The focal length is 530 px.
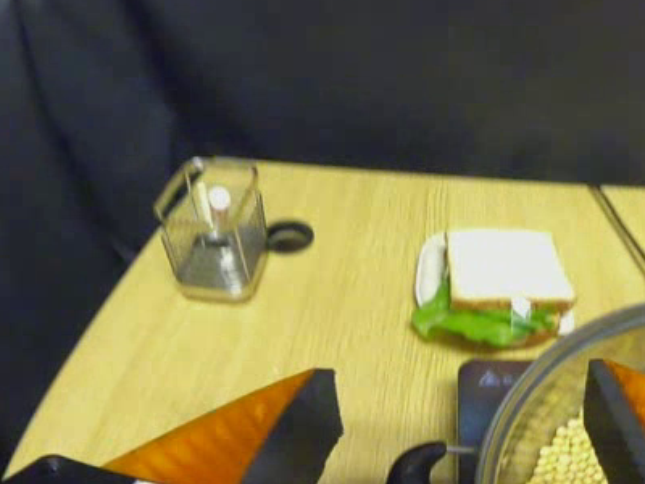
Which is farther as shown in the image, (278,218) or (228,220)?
(278,218)

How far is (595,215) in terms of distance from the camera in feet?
1.748

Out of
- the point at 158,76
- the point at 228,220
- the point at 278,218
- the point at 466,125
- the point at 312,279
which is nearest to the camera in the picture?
the point at 228,220

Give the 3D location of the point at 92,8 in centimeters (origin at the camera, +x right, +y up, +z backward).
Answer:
(-34.9, 34.2, -61.2)

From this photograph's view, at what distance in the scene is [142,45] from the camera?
2.199ft

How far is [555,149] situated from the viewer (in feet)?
2.063

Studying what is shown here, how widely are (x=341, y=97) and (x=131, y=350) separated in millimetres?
435

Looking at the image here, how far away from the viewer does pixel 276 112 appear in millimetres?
684

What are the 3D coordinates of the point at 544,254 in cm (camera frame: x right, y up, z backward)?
(19.8, -1.7, -43.5)

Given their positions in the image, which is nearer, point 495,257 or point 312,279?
point 495,257

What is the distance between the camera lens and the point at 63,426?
34.7 centimetres

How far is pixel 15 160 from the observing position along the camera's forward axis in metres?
0.648

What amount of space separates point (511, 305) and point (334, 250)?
0.641 feet

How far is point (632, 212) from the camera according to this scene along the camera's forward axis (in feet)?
1.738

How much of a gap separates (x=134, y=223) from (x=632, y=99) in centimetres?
79.9

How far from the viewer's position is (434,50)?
56.3 cm

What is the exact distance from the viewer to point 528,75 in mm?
558

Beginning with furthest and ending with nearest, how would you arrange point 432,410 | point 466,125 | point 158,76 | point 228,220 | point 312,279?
point 158,76, point 466,125, point 312,279, point 228,220, point 432,410

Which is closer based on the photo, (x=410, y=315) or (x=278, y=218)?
(x=410, y=315)

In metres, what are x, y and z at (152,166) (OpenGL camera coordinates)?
(-0.283, 0.126, -0.808)

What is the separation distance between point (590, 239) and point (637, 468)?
1.557 feet

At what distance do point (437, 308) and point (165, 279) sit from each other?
10.12 inches

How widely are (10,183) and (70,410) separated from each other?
444 millimetres
